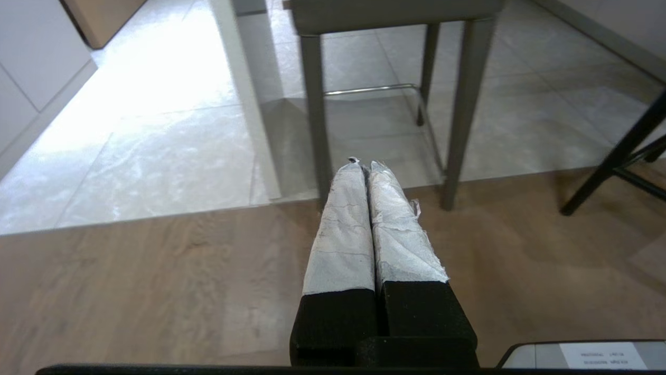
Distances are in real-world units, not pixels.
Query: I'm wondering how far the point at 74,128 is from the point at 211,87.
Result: 60 cm
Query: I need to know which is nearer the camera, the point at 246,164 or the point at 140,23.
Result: the point at 246,164
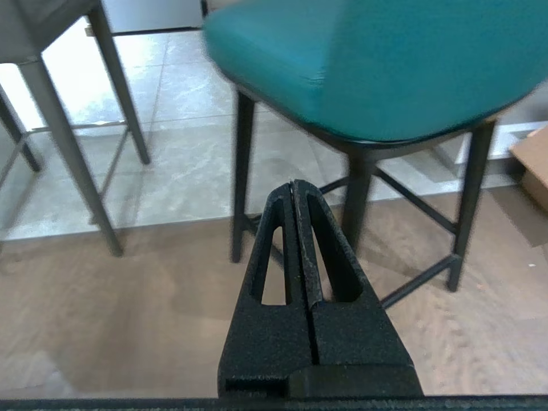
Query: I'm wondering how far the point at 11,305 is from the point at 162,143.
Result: 73 cm
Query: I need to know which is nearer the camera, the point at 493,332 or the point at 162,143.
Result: the point at 493,332
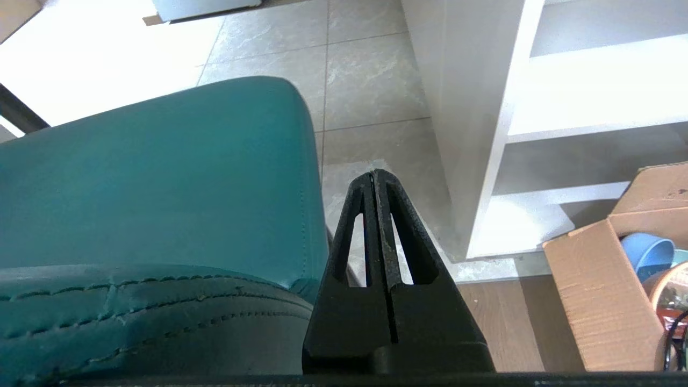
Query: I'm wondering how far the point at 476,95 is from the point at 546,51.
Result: 12 cm
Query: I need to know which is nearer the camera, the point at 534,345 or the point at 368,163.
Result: the point at 534,345
